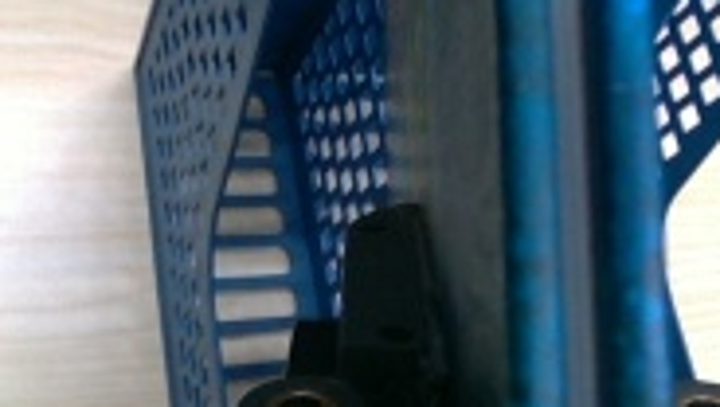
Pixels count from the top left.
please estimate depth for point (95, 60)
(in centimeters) 47.4 centimeters
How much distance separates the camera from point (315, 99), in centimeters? 45.9 centimeters
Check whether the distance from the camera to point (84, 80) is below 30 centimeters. No
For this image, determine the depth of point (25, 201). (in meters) 0.427 meters
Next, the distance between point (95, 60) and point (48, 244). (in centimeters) 11.1 centimeters
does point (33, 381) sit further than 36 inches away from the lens No
